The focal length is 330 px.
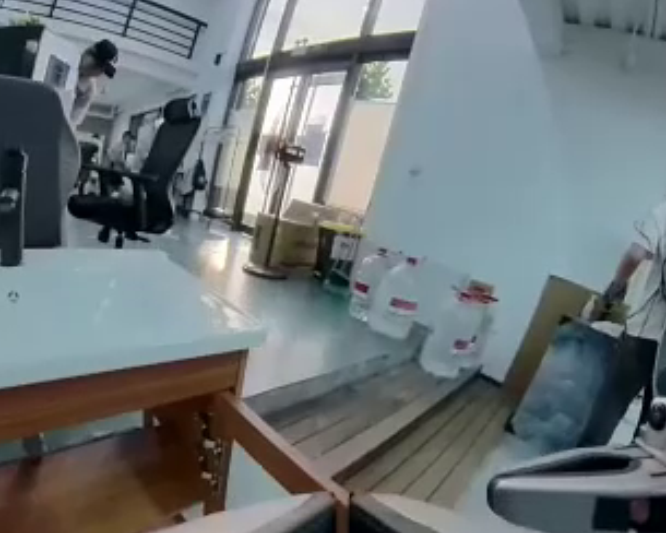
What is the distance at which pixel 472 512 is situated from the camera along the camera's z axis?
3.176ft

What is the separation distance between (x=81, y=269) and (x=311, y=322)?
1.534m

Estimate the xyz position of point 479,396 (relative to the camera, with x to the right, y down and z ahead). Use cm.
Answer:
(96.4, 82.5, 193.1)

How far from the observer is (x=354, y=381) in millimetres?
1515

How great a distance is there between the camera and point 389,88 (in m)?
3.438

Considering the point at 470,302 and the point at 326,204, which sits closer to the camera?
the point at 470,302

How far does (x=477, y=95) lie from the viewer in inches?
101.18

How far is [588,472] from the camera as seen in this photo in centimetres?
13.6

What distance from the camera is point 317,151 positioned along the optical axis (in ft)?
13.198

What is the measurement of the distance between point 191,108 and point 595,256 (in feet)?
8.976

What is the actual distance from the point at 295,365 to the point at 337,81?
3.734 metres

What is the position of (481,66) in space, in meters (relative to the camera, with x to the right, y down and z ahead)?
(1.229, -1.739, 2.551)

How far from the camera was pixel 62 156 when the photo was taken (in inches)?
28.08

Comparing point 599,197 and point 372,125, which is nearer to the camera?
point 599,197

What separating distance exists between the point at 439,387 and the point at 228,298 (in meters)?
1.365

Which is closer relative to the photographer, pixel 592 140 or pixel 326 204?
pixel 592 140

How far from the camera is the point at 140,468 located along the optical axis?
50.5 cm
